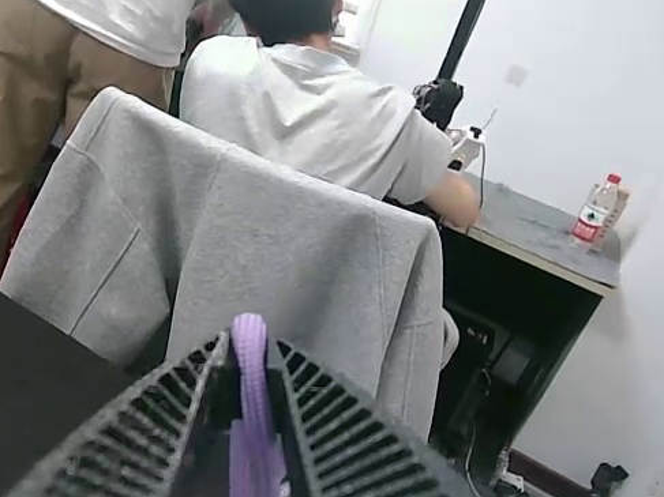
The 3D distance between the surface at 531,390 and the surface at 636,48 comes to 1.04 metres.
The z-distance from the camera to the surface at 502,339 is 1.95 metres.
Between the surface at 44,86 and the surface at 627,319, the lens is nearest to the surface at 44,86.
